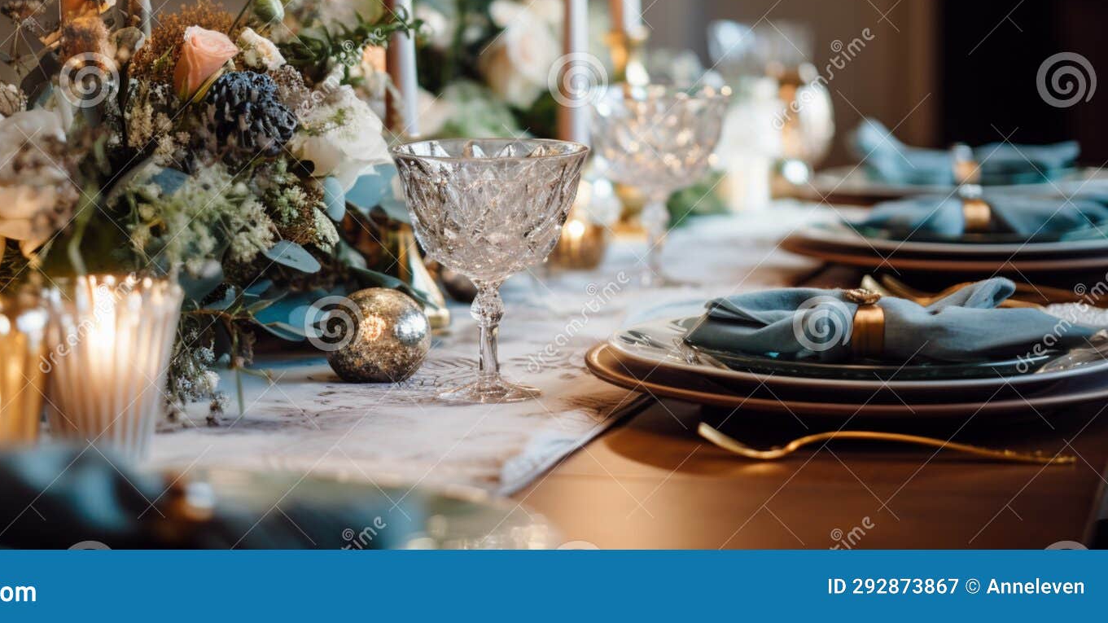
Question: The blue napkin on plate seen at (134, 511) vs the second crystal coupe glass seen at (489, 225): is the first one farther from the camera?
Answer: No

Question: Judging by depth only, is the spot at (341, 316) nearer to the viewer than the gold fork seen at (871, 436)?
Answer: No

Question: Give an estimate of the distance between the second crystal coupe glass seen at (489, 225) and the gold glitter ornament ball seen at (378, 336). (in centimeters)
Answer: 10 centimeters

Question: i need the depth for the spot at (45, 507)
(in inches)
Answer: 32 inches

